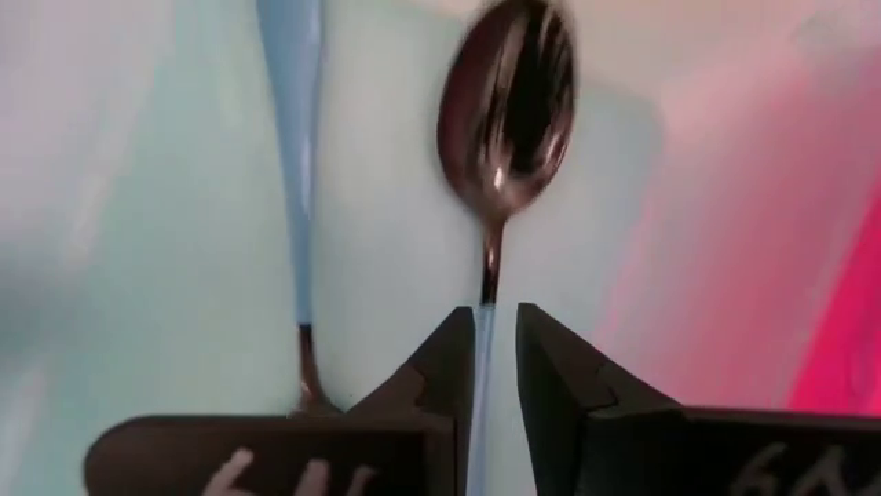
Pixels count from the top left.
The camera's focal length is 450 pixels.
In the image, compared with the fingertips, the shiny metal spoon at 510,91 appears higher.
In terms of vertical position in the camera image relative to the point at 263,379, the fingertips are further up.
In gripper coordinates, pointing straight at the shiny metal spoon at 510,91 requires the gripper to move up.
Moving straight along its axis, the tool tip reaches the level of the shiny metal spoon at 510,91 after 1.5 inches.
